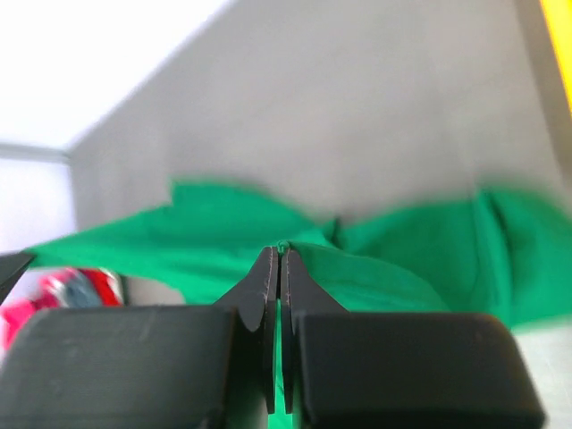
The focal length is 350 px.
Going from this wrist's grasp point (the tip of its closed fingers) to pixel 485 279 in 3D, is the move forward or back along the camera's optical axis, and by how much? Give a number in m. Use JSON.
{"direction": "forward", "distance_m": 0.119}

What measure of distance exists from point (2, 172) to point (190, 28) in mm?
597

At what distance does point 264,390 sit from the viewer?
0.068 m

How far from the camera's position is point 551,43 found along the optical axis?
25.7 centimetres

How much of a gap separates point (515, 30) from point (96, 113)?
739 millimetres

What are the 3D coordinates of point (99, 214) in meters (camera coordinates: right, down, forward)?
(-0.400, 0.000, 0.741)

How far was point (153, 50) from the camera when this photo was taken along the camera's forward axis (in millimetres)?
566

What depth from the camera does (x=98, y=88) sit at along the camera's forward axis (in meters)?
0.644

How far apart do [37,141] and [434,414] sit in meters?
0.986

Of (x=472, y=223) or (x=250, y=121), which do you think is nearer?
(x=472, y=223)

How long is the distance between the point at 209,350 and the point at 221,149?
0.476m

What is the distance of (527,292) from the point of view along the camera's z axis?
25.2 cm

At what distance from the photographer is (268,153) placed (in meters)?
0.436

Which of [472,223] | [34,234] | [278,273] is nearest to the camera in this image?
[278,273]

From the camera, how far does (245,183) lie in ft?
1.518

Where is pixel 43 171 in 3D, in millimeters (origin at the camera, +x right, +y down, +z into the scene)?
(-598, -105, 849)

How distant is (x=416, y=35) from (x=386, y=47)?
0.029 m

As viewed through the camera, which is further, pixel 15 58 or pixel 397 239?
pixel 15 58

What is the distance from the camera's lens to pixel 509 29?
0.272 m

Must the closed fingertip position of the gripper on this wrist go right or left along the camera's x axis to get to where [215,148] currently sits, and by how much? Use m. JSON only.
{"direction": "left", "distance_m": 0.099}

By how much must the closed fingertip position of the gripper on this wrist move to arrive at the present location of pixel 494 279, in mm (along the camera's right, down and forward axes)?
(160, 31, 113)

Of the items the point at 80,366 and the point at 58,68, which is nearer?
the point at 80,366

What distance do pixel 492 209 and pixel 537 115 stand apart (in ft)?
0.258

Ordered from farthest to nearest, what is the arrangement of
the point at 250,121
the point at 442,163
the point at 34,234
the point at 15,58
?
the point at 34,234 → the point at 15,58 → the point at 250,121 → the point at 442,163

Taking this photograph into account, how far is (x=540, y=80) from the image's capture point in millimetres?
262

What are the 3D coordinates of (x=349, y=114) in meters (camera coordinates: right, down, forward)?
(0.065, -0.103, 0.363)

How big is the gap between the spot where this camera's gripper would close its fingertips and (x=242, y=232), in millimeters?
291
